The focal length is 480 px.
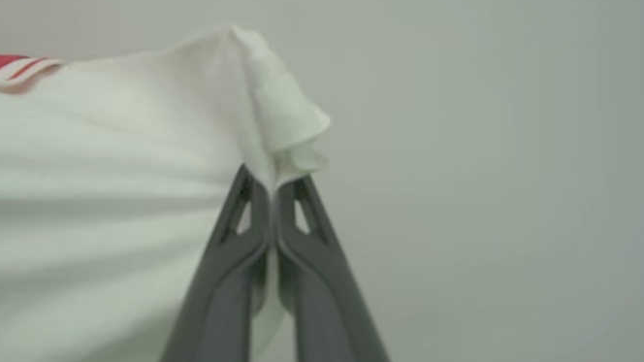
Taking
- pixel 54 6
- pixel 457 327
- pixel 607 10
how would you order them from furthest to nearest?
pixel 457 327 → pixel 607 10 → pixel 54 6

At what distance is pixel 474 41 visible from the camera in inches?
12.46

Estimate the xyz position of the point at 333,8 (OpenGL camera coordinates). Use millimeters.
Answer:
(7, 110, -297)

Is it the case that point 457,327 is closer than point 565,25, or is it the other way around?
point 565,25

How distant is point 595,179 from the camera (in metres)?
0.362

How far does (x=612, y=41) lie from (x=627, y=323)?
230 millimetres

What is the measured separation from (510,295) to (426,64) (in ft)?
0.635

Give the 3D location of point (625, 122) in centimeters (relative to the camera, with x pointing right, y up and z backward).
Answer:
(21.1, 4.2, -35.2)

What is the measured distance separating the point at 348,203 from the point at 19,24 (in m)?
0.248

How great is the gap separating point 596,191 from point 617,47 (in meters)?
0.103

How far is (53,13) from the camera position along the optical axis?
0.272 meters

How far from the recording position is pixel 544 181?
1.172 feet

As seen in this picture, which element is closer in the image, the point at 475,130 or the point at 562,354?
the point at 475,130

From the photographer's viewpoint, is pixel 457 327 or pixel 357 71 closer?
pixel 357 71

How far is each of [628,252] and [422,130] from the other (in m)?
0.196

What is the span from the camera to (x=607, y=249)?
0.385 metres

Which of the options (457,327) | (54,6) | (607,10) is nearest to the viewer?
(54,6)

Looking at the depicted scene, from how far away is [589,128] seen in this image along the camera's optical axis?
13.74 inches

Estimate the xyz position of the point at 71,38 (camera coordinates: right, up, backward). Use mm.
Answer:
(-160, 91, -279)

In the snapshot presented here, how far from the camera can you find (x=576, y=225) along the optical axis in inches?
14.70

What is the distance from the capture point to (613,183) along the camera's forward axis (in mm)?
366

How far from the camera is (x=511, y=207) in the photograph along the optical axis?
0.361m

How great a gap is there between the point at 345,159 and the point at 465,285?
0.456 ft
